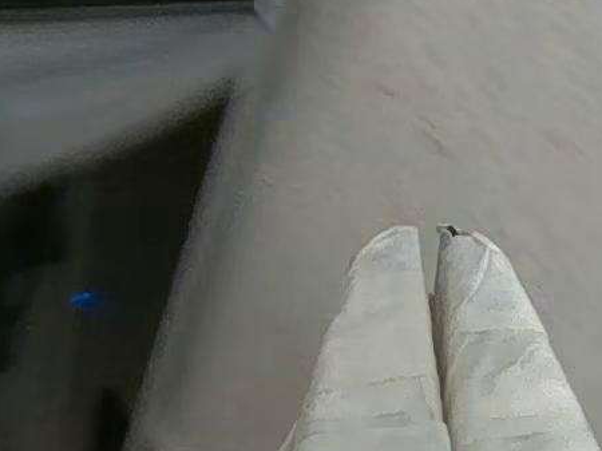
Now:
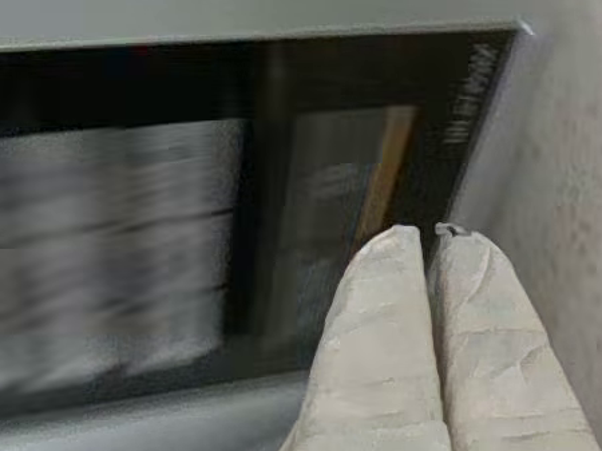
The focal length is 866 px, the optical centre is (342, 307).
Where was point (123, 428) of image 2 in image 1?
[26, 35]
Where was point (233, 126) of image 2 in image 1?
out of view
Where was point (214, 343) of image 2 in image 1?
out of view
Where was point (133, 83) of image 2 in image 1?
out of view
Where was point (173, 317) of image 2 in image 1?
out of view
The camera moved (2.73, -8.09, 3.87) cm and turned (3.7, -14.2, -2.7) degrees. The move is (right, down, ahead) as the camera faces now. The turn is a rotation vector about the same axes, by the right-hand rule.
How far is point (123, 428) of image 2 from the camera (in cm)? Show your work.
Same point in image 1: (26, 35)
Lens distortion: small
Without the rotation = (26, 35) rotated by (-3.7, 14.2, 2.7) degrees = (267, 100)
Parallax in y = 100 - 428 = -328 px
Pixels from centre = 100 - 307 = -207 px
Depth = (focal length × move down - pixels from centre × move ahead) / parallax = (866 × (-8.09) - (-207) × 3.87) / (-328) = (-7005.94 - (-801.09)) / (-328) = -6204.85 / (-328) = 18.9 cm
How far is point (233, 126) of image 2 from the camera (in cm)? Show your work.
Same point in image 1: out of view, so can't triangulate
Depth by eye ≈ 13.7 cm
